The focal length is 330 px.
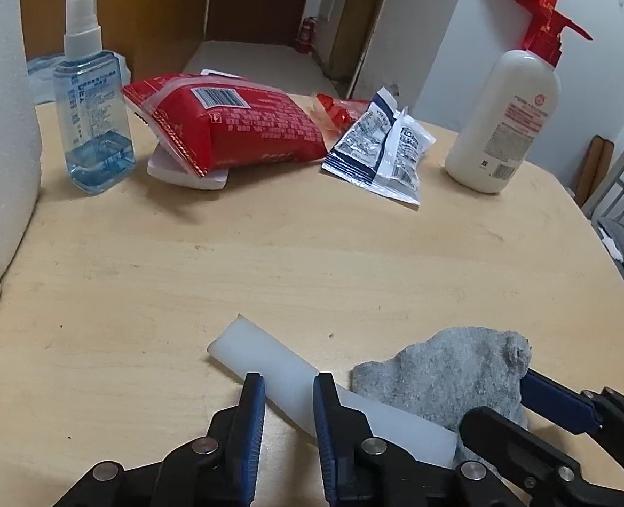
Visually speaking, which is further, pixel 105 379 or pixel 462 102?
pixel 462 102

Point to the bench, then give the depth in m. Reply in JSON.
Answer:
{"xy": [338, 247], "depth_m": 0.188}

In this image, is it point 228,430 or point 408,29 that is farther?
point 408,29

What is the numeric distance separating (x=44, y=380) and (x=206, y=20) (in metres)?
3.98

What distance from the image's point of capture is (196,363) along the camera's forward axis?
0.409ft

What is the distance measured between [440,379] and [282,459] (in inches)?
2.86

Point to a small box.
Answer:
(183,175)

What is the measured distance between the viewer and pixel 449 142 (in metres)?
0.35

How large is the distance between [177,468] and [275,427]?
61mm

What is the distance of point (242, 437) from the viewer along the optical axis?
0.07 metres

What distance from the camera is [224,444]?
7.3 centimetres

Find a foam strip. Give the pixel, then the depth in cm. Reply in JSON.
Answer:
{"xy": [263, 354], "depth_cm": 12.7}

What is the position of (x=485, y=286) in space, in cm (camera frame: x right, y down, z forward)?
(11.8, 1.9, 20.1)

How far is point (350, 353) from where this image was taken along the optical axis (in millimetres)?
145

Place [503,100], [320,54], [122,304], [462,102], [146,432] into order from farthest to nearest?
[320,54]
[462,102]
[503,100]
[122,304]
[146,432]

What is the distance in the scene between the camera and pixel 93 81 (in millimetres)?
133

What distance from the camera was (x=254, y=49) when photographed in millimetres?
2974

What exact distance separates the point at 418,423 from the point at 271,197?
152 mm

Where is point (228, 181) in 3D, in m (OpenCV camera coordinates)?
(-0.053, -0.047, 0.205)

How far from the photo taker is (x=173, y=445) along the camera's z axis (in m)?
0.10

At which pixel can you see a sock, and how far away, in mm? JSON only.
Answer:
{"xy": [445, 380], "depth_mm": 124}
